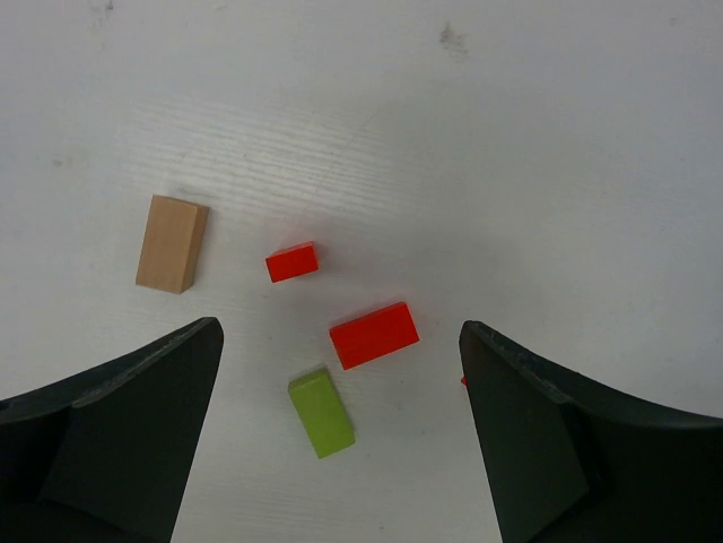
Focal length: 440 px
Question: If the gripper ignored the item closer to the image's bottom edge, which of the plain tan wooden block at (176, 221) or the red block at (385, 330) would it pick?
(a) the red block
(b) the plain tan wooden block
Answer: (b)

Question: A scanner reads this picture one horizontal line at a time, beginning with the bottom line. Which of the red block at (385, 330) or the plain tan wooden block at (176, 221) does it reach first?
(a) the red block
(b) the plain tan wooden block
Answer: (a)

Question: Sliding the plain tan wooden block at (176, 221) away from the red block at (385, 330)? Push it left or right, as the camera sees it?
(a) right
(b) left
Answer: (b)

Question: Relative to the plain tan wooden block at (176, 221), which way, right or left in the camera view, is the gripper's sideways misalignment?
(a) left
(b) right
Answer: (b)

